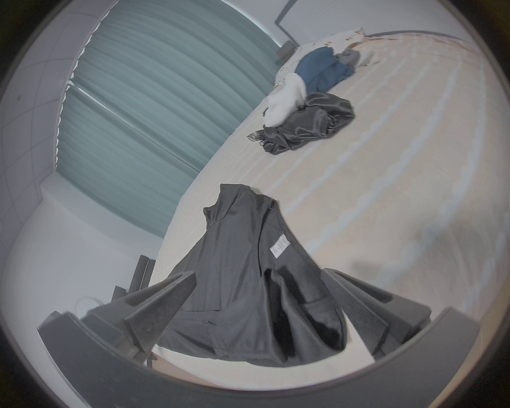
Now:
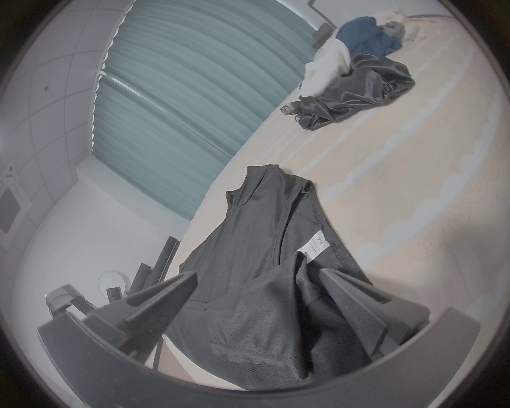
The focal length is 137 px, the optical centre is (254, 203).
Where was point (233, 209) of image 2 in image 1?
[212, 223]
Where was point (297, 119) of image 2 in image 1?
[261, 144]
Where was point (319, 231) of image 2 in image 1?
[283, 234]
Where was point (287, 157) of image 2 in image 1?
[255, 178]
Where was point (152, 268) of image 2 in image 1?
[127, 289]
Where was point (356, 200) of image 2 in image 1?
[304, 212]
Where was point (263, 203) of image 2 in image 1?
[240, 217]
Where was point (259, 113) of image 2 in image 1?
[225, 127]
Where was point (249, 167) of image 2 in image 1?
[222, 185]
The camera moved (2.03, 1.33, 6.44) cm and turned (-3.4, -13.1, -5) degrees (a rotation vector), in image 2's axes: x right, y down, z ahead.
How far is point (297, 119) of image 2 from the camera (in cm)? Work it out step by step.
Same point in image 1: (261, 144)
Lens distortion: too large to triangulate
Estimated depth ≈ 28.9 cm
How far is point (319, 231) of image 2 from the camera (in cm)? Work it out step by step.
Same point in image 1: (283, 234)
Lens distortion: small
Without the rotation = (283, 234) rotated by (3.4, 13.1, 5) degrees = (315, 232)
Disparity in x = 315 − 319 = -4 px, too small to triangulate
Estimated depth ≈ 12.6 cm
